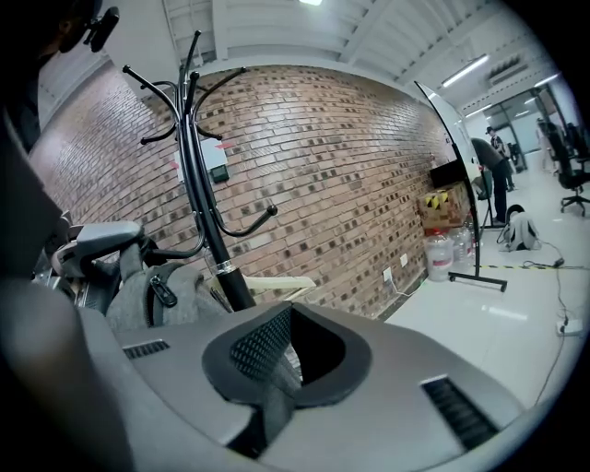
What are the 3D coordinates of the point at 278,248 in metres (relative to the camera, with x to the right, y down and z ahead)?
(-0.076, 0.071, 0.707)

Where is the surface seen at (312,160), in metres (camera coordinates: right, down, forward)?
(0.109, -0.436, 0.763)

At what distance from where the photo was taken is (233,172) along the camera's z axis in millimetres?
658

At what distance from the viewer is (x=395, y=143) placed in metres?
0.97

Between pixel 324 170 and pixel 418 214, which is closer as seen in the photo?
pixel 324 170

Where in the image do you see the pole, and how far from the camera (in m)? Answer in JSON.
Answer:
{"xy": [199, 185], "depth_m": 0.233}

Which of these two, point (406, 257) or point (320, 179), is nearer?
point (320, 179)

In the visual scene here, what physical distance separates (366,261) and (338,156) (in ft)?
2.32

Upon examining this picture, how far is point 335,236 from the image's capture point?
2.578 ft

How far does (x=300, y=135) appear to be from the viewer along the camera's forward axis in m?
0.75

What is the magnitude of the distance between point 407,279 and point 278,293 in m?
1.06

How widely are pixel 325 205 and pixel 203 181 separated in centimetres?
65.2

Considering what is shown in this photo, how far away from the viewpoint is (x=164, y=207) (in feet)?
1.85

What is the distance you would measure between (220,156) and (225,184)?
0.17 metres

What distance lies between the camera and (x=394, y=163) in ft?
3.11

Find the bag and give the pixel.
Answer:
(153, 290)

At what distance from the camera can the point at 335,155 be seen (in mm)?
803

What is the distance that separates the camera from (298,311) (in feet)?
0.29

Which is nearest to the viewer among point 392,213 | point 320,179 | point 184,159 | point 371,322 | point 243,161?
point 371,322
